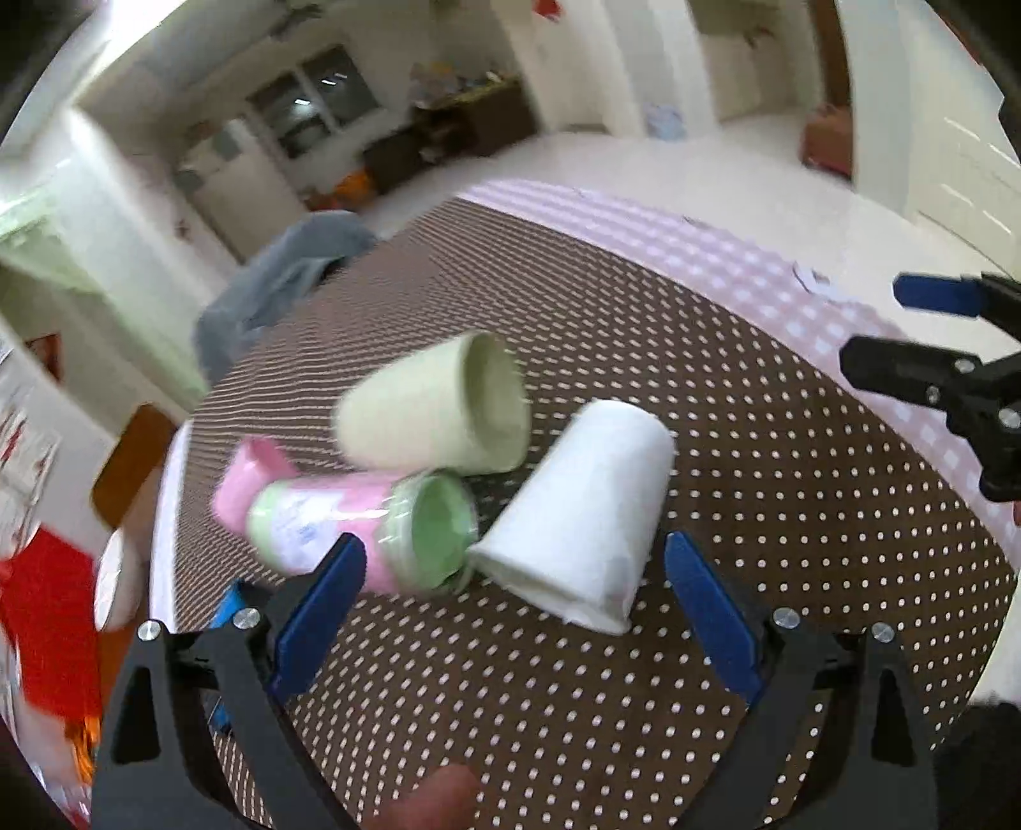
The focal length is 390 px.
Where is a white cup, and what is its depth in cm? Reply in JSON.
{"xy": [572, 540], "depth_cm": 12.9}
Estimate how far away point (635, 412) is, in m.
0.167
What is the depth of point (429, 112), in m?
3.038
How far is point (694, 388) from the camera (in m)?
0.217
